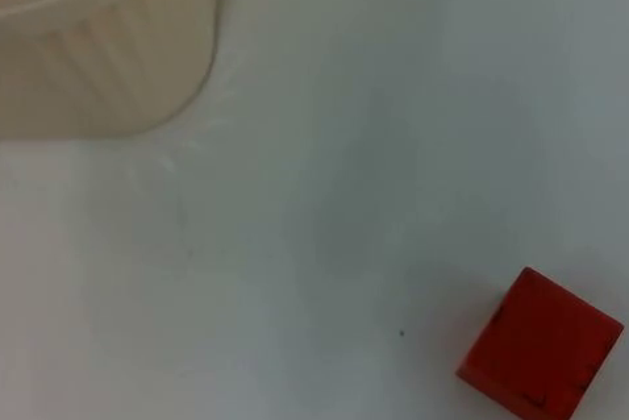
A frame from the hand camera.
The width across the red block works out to 4.8 cm.
